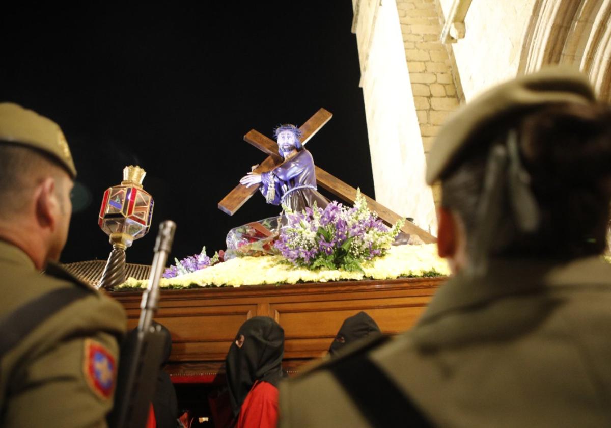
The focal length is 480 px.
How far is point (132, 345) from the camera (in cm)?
129.2
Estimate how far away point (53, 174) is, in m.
1.35
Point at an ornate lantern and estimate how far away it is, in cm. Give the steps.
Position in the image: (123, 221)
Edge pixels: (110, 287), (135, 166)
Size in pixels = √((135 − 110)² + (287 − 166)²) = 124 px
Physical size ≈ 79.9 cm
Distance from the camera = focal length × physical size / size in pixels = 480 × 79.9 / 124 = 309.3 cm
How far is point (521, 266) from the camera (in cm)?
103.7
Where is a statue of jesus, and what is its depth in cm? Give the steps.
Position in the image: (289, 174)
Edge pixels: (283, 125), (293, 210)
Size in pixels = √((293 − 283)² + (210 − 125)²) = 86 px
Physical size ≈ 75.1 cm
Distance from the camera = focal length × physical size / size in pixels = 480 × 75.1 / 86 = 419.2 cm
